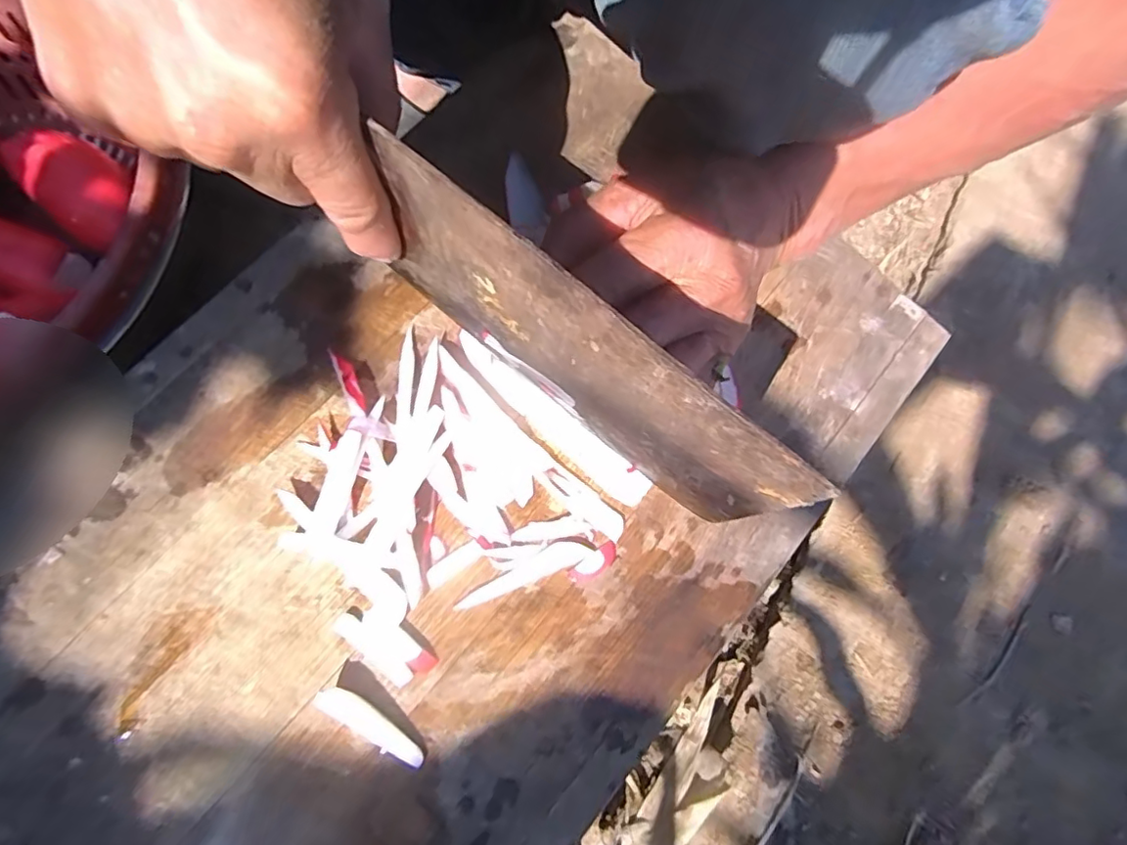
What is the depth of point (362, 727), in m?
0.245
